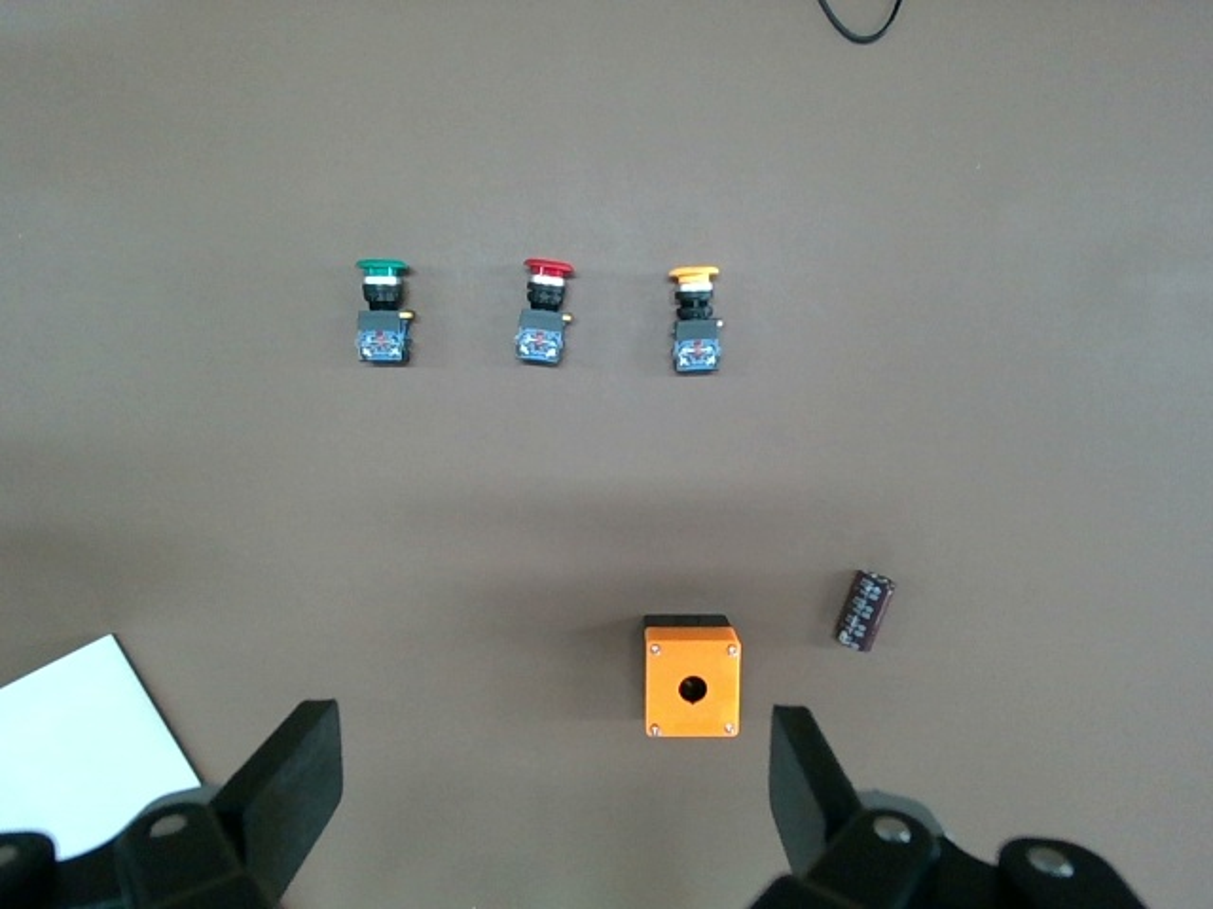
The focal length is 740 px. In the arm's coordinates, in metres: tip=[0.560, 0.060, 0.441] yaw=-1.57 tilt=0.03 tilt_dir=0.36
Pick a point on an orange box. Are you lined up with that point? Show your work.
Orange box: at (692, 652)
Where the gripper would land: (599, 482)
Error right in the image ≈ 0.072 m
Error up in the image ≈ -0.126 m
Image right, in the arm's axes = (cos(yaw), sin(yaw)) = (cos(-1.57), sin(-1.57)) = (0.001, -1.000)
Image up, in the arm's axes = (-sin(yaw), cos(yaw)) = (1.000, 0.001)
Move = error right * image right + error up * image up = 0.072 * (0.001, -1.000) + (-0.126) * (1.000, 0.001) = (-0.126, -0.072) m
New position = tip + move = (0.560, 0.060) + (-0.126, -0.072) = (0.434, -0.012) m
Length of the move = sqrt((-0.126)^2 + (-0.072)^2) = 0.145 m
Lined up (within 0.02 m)? 0.145 >= 0.02, so no
